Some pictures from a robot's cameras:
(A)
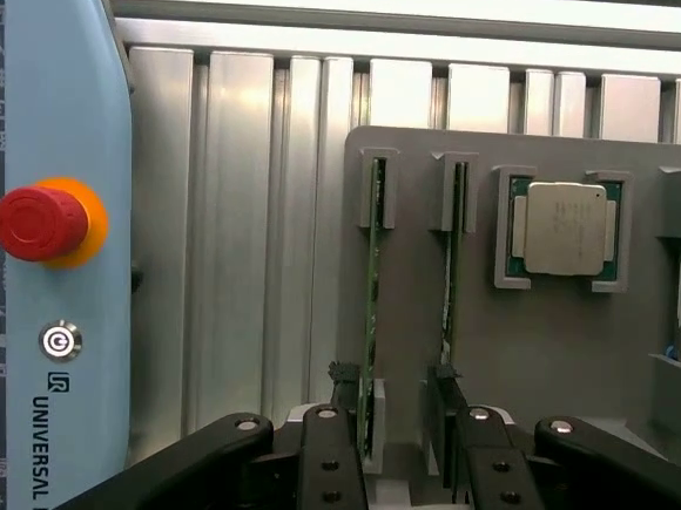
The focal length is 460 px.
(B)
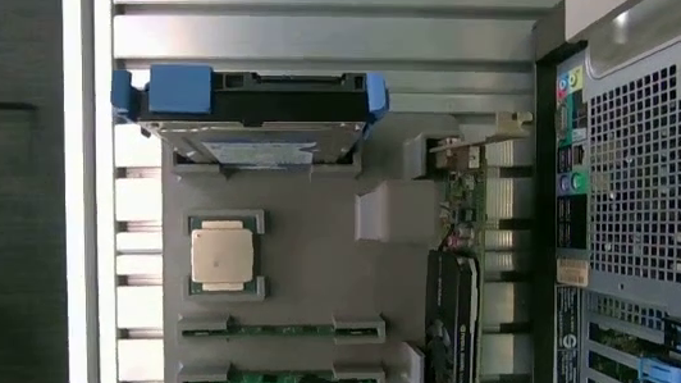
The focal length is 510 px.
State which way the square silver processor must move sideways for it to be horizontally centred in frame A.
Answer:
Left
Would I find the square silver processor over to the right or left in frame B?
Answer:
Left
